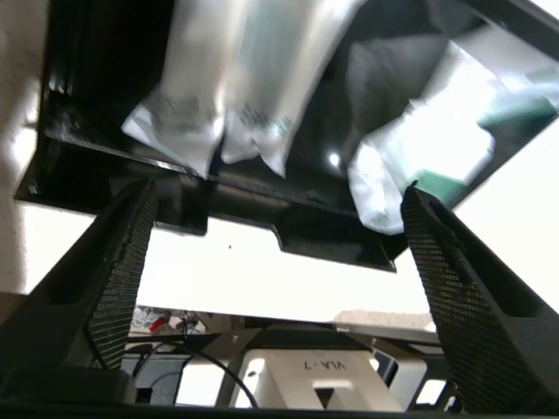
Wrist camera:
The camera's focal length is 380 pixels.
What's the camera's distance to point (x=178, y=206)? 19.1 cm.
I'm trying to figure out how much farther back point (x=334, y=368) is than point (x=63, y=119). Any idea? 32.1 cm.
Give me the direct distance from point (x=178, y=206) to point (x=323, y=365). 37.9 cm.
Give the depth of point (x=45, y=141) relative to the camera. 17.1 cm.
